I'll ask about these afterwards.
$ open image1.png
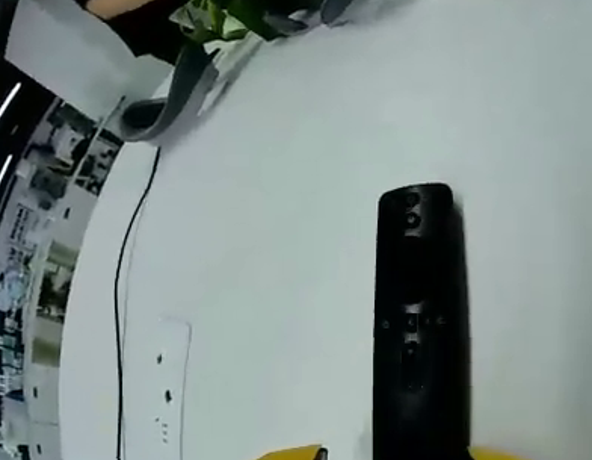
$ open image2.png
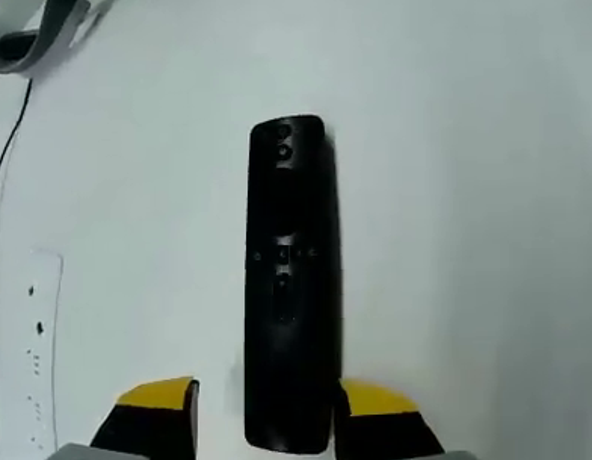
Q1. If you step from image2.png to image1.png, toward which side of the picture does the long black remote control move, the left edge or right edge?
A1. Right edge

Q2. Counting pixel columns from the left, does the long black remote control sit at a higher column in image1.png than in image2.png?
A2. Yes

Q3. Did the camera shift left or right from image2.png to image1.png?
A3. Left

